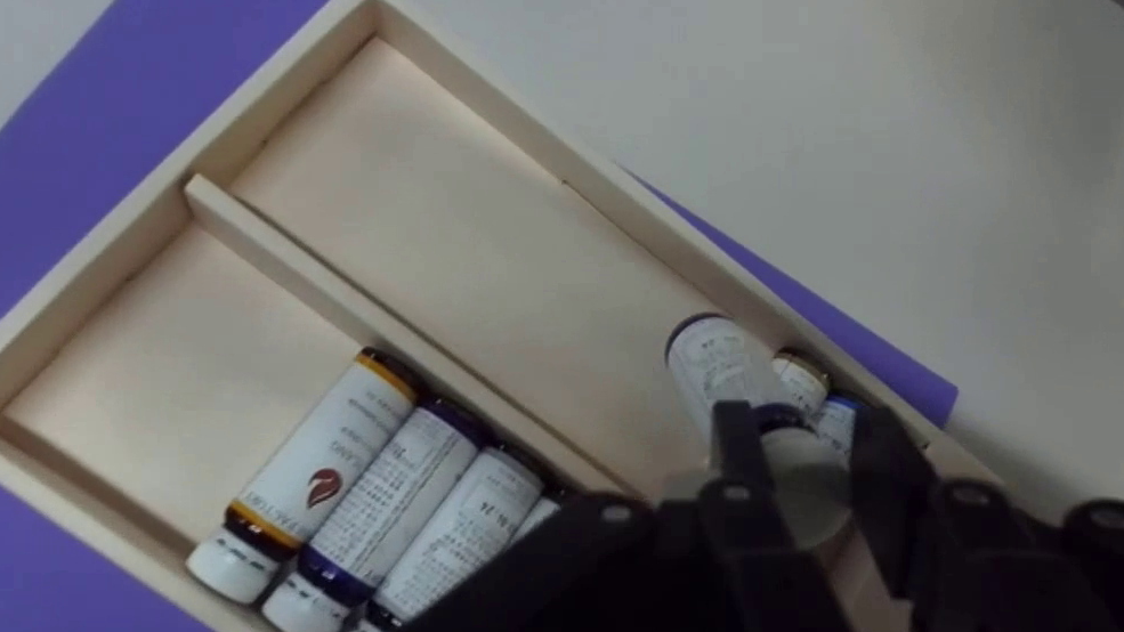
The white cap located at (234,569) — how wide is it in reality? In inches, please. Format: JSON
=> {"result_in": 0.6}
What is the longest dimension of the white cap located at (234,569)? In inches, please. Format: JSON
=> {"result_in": 0.8}
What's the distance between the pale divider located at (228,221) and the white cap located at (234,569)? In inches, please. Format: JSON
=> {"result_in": 3.9}
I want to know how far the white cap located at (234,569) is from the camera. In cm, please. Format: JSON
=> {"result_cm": 23.0}
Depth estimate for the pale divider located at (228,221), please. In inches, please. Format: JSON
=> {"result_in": 9.5}
